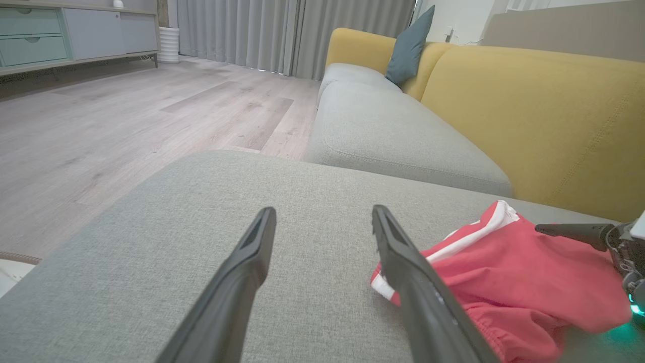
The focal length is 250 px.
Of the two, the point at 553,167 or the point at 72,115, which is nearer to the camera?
the point at 553,167

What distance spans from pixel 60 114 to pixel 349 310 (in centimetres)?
182.0

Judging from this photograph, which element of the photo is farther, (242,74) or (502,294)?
(242,74)

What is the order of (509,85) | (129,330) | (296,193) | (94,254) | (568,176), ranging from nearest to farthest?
(129,330) < (94,254) < (296,193) < (568,176) < (509,85)

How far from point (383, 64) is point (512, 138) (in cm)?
212.0

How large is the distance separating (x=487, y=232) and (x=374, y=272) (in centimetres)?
15.1

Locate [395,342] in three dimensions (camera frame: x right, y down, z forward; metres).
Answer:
(0.057, 0.118, 0.192)

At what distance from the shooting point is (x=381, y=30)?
3.18 meters

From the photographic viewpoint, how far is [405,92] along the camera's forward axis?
176.2 centimetres

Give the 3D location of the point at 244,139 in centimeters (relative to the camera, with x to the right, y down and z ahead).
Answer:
(-43.0, -29.1, 135.9)

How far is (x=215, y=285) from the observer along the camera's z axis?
0.07 metres

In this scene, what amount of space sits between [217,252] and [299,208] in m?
0.11

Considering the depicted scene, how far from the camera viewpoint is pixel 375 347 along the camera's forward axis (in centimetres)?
18.7

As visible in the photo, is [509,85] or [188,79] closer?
[509,85]

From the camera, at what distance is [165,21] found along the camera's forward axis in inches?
104.31

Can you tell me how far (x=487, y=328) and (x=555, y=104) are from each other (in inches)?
29.01

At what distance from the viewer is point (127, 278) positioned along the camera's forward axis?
0.20 m

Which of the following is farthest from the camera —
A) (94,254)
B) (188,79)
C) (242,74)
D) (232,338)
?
(242,74)

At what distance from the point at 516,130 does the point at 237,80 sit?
101.52 inches

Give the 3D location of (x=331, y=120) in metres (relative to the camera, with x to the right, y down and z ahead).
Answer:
(0.028, -0.231, 0.787)

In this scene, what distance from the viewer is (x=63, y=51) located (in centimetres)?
149.4

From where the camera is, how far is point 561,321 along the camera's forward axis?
177mm

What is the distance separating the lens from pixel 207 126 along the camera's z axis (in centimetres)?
142.6
